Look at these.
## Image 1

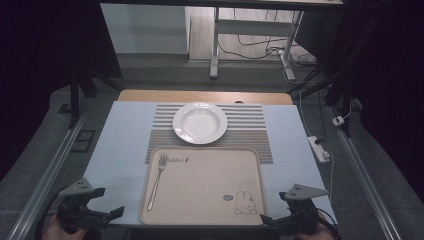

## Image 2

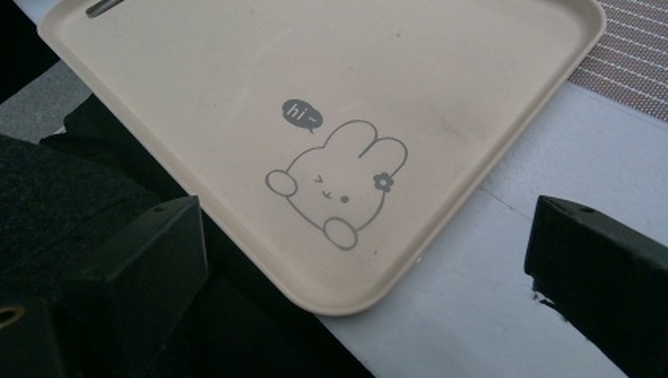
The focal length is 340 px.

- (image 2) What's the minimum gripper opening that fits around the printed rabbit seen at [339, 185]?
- 6.7 cm
